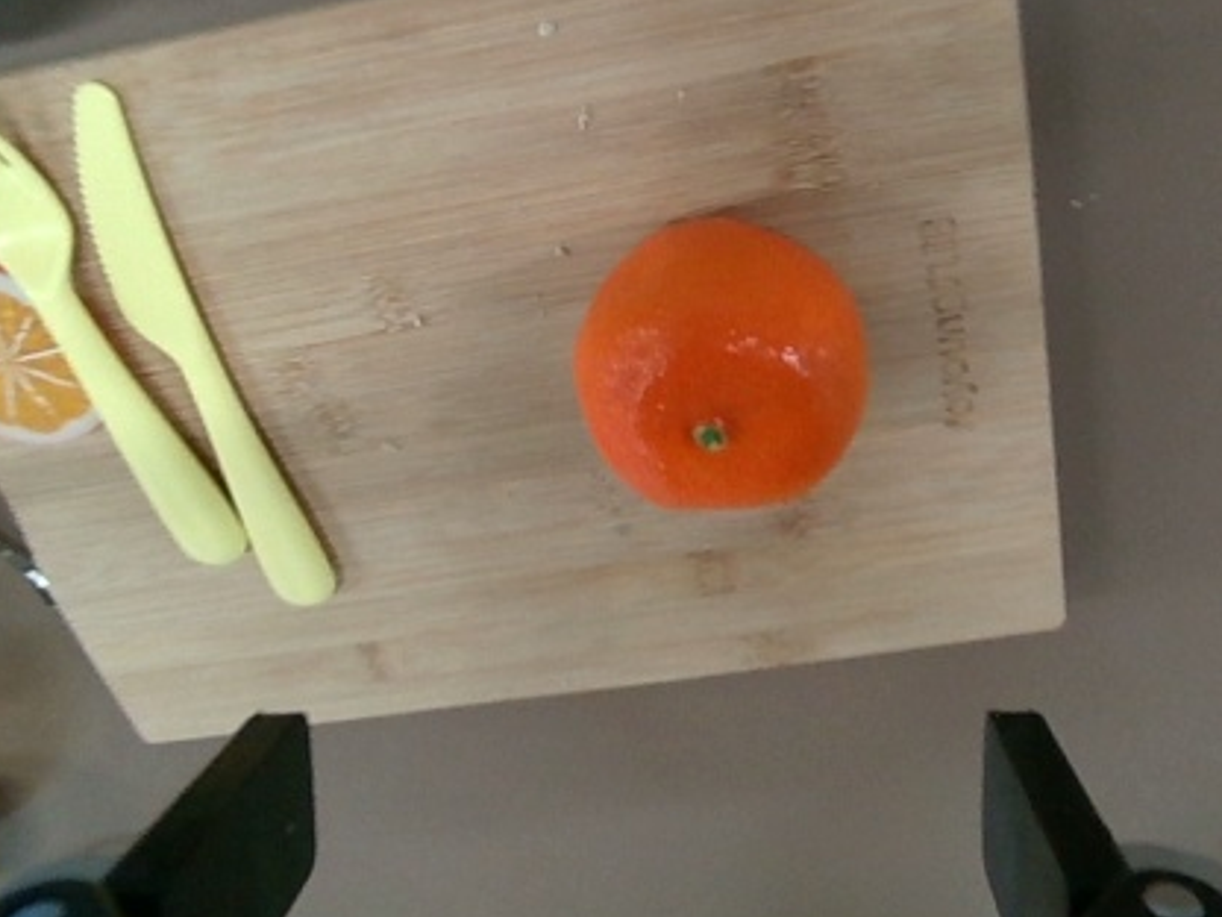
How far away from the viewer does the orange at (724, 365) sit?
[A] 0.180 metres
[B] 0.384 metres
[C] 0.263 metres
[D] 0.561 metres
C
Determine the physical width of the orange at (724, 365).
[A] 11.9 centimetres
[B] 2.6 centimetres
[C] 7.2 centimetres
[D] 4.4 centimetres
C
